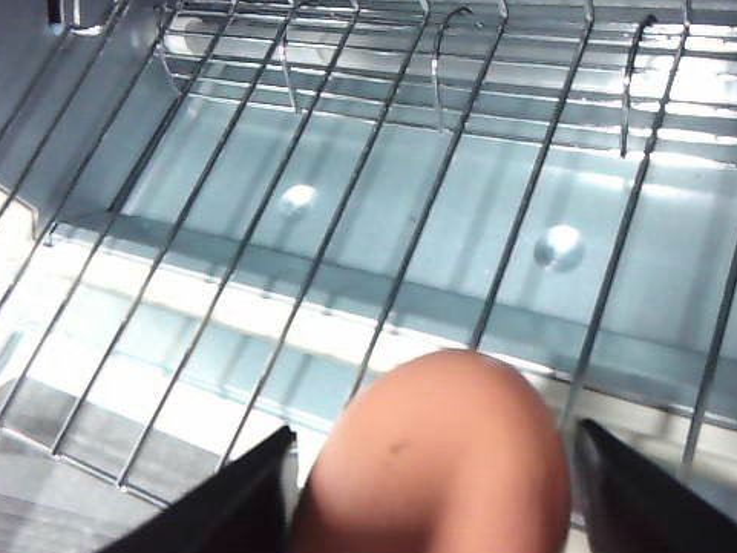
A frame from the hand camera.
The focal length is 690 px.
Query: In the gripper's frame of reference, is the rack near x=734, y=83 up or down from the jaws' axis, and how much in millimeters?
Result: 51mm up.
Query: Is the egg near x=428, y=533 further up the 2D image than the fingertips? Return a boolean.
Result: False.
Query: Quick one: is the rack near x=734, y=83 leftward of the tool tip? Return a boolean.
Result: False
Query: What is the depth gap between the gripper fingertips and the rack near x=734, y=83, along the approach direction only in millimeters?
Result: 119mm.
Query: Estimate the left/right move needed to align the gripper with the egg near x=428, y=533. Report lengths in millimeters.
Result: 2mm to the left.
